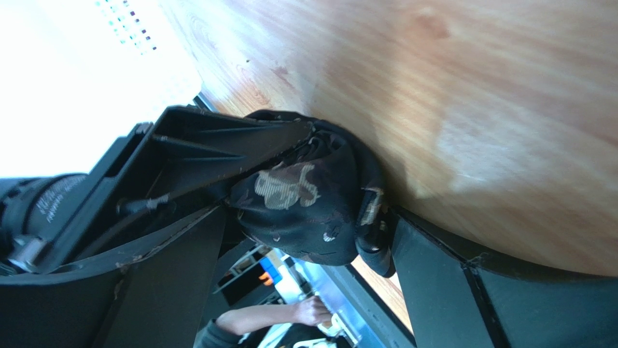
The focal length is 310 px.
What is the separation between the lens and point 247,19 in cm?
17.2

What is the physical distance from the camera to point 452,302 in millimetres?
83

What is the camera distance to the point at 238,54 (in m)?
0.224

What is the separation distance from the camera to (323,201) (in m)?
0.128

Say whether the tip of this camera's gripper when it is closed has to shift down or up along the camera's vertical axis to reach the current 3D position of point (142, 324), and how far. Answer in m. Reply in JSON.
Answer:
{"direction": "down", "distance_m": 0.022}

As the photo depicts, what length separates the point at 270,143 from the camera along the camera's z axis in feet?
0.497

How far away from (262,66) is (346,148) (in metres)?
0.095

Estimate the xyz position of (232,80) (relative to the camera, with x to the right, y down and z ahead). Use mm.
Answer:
(-68, -86, 289)

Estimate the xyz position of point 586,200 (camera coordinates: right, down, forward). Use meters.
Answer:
(0.061, 0.006, 0.067)

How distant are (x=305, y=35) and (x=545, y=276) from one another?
0.372ft

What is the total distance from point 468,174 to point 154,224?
120 millimetres

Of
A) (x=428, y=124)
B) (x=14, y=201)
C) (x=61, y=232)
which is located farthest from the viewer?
(x=14, y=201)

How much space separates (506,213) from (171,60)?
0.459m

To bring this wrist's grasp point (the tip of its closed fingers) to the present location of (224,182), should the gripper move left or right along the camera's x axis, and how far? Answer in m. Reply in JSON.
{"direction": "left", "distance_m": 0.035}

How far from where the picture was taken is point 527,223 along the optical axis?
0.277ft

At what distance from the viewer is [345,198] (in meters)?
0.130

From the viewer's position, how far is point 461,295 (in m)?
0.078

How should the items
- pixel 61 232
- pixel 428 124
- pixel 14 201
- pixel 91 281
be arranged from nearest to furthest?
pixel 91 281 → pixel 428 124 → pixel 61 232 → pixel 14 201

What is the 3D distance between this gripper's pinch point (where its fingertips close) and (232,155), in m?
0.043

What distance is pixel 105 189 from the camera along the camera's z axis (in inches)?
5.22

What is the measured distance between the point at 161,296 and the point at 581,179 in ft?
0.355

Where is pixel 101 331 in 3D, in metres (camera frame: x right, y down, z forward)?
(-0.043, 0.034, 0.065)

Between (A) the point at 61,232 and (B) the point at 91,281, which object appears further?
(A) the point at 61,232

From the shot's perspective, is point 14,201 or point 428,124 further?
point 14,201

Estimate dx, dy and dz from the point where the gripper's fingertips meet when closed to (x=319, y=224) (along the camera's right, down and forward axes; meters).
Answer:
(0.007, 0.005, -0.015)

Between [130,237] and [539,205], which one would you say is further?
[130,237]

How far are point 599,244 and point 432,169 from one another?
0.047 m
